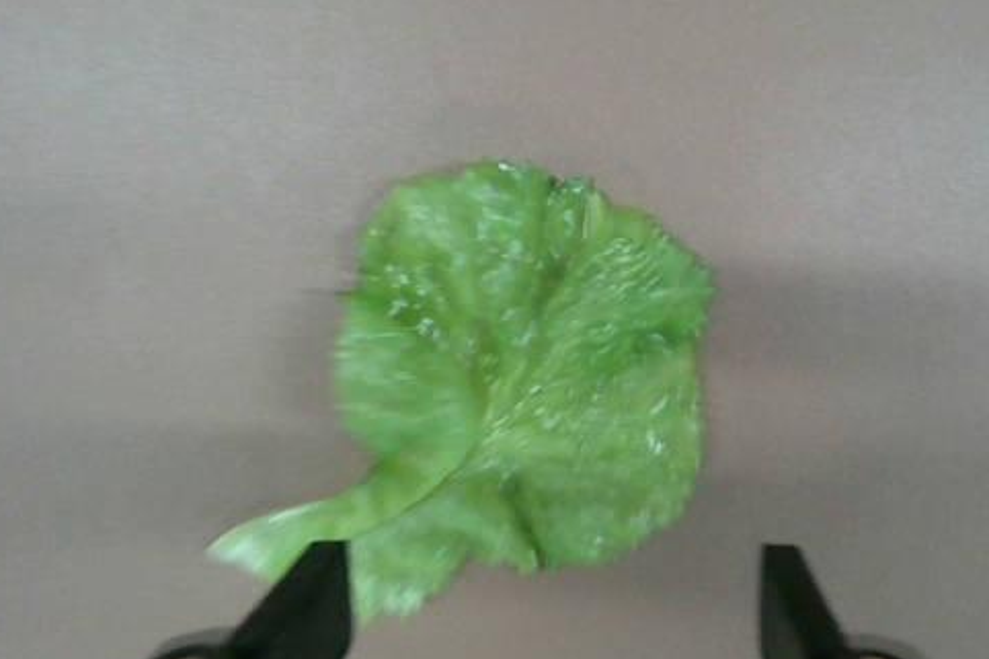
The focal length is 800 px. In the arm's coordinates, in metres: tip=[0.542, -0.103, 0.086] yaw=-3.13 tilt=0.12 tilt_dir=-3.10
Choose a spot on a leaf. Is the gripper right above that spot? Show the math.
Leaf: pixel (526, 401)
Going straight down, the gripper lands at: (538, 475)
Gap right in the image ≈ -0.004 m
Gap up in the image ≈ 0.023 m
Image right, in the arm's axes = (cos(yaw), sin(yaw)) = (cos(-3.13), sin(-3.13)) = (-1.000, -0.012)
Image up, in the arm's axes = (-sin(yaw), cos(yaw)) = (0.012, -1.000)
Move = gap right * image right + gap up * image up = -0.004 * (-1.000, -0.012) + 0.023 * (0.012, -1.000) = (0.004, -0.023) m
Goal = tip + move = (0.542, -0.103) + (0.004, -0.023) = (0.546, -0.126) m
Distance to move = sqrt(0.004^2 + (-0.023)^2) = 0.023 m
Lined up (within 0.02 m)? 0.023 >= 0.02, so no
